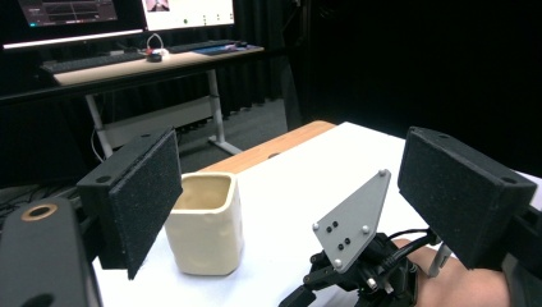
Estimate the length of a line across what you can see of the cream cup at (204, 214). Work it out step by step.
Actual size ≈ 12.6 cm
Endpoints: (204, 173), (204, 275)
Size in pixels = 275 - 173 = 102 px
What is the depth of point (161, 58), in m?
1.342
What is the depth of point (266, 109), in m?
2.838
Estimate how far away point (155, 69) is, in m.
1.145
